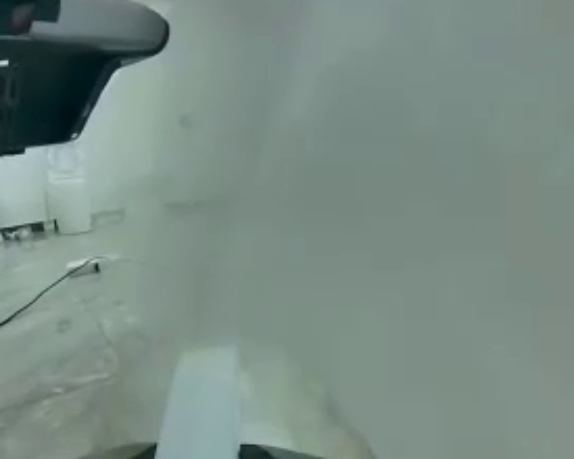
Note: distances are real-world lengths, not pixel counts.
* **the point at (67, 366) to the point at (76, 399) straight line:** 12 cm
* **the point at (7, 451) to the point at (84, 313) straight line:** 52 cm
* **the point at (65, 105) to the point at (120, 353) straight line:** 55 cm
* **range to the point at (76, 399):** 39 cm
